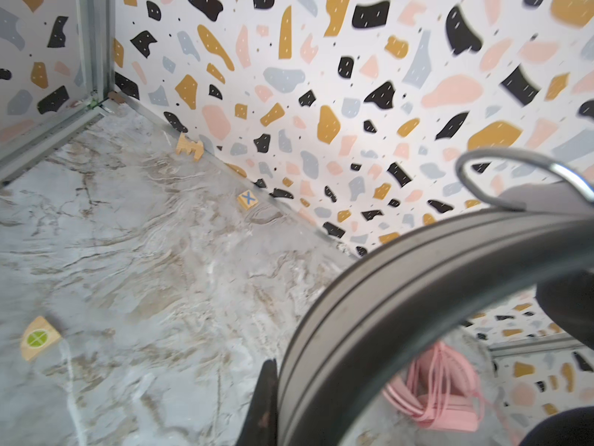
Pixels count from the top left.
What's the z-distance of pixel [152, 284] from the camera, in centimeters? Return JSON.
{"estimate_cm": 33.8}

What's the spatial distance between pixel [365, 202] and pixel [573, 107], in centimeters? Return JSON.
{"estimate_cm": 30.8}

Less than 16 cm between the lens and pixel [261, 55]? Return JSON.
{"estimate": false}

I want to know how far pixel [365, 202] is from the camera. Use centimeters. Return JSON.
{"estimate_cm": 53.5}

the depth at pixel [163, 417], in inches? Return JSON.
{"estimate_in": 11.0}

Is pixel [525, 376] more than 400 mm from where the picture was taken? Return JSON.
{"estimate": true}

